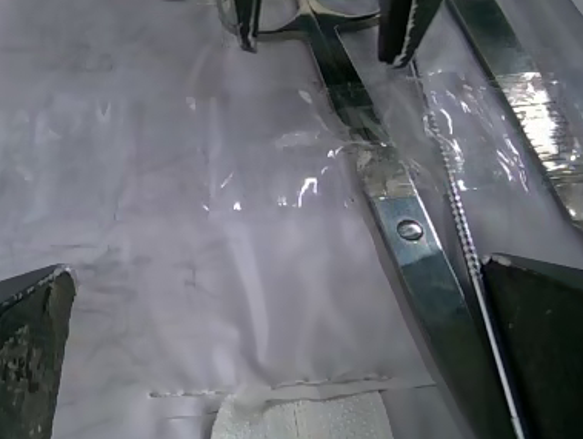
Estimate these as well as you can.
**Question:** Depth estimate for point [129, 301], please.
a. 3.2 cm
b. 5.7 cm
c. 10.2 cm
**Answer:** c. 10.2 cm

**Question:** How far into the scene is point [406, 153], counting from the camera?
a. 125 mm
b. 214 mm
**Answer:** a. 125 mm

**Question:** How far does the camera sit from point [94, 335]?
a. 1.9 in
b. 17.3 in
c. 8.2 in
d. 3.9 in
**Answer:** d. 3.9 in

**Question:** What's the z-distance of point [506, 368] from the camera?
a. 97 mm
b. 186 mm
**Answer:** a. 97 mm

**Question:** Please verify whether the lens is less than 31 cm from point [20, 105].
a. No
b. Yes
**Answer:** b. Yes

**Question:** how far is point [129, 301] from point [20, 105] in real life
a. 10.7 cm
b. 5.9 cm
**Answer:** b. 5.9 cm

